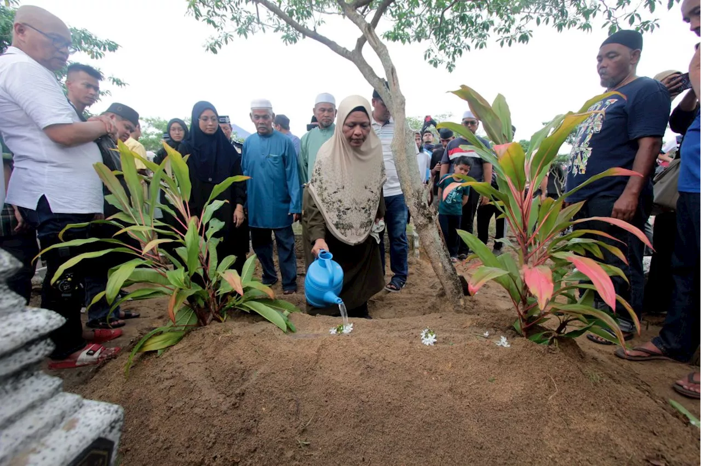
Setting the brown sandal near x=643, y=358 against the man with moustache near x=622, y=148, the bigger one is the man with moustache.
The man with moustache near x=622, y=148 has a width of 0.41 metres.
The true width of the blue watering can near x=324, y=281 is 0.18 metres.
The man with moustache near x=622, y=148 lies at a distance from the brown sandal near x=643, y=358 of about 0.97 metres.
